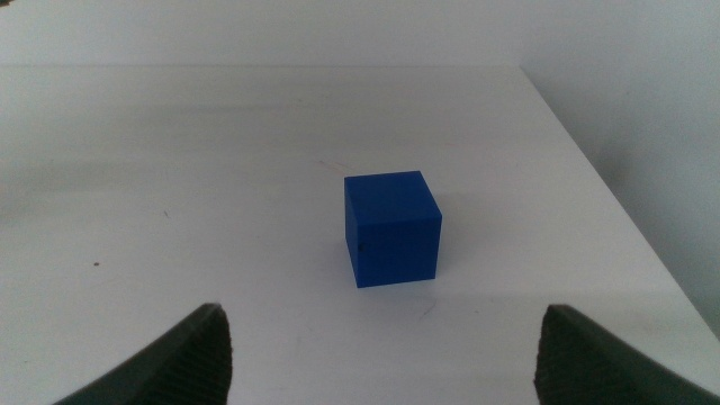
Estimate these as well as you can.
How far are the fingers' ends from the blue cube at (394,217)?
approximately 17.2 cm

